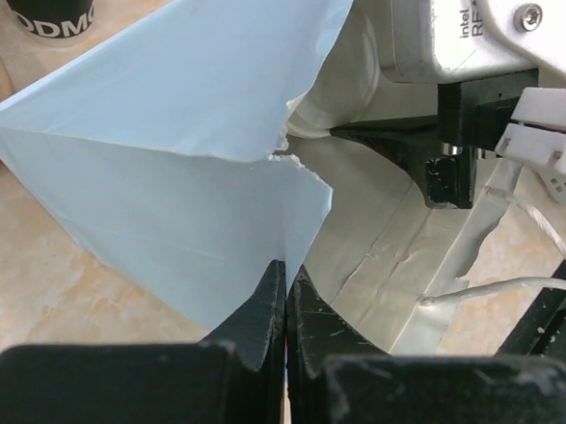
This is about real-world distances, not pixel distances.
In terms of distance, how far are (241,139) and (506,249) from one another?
0.392 metres

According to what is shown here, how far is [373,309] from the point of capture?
0.646 feet

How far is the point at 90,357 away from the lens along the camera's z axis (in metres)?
0.033

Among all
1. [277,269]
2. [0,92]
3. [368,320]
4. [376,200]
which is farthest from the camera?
[0,92]

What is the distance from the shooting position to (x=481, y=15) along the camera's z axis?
0.285 feet

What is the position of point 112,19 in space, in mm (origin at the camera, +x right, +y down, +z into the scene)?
(-169, -190, 415)

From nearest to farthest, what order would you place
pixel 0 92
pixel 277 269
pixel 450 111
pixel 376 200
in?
1. pixel 450 111
2. pixel 277 269
3. pixel 376 200
4. pixel 0 92

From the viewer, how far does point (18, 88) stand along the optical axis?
359 millimetres

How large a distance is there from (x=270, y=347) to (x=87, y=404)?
4.9cm

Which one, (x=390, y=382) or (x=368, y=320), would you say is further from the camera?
(x=368, y=320)

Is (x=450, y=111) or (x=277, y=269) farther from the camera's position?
(x=277, y=269)

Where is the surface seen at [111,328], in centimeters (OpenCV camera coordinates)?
(-12.6, 8.5, 30.4)

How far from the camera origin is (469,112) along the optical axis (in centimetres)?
9.5

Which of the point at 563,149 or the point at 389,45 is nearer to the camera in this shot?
the point at 563,149

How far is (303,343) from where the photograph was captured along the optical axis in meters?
0.078

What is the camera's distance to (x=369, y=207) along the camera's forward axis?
0.239 m

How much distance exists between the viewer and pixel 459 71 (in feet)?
0.295

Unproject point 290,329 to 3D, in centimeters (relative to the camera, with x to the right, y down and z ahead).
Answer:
(0.2, 2.6, 9.0)

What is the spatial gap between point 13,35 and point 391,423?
0.463 meters

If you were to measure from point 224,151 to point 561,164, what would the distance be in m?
0.092

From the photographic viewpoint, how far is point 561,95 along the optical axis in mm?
79

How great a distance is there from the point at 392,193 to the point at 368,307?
2.72 inches

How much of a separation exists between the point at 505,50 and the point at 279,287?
0.260 feet
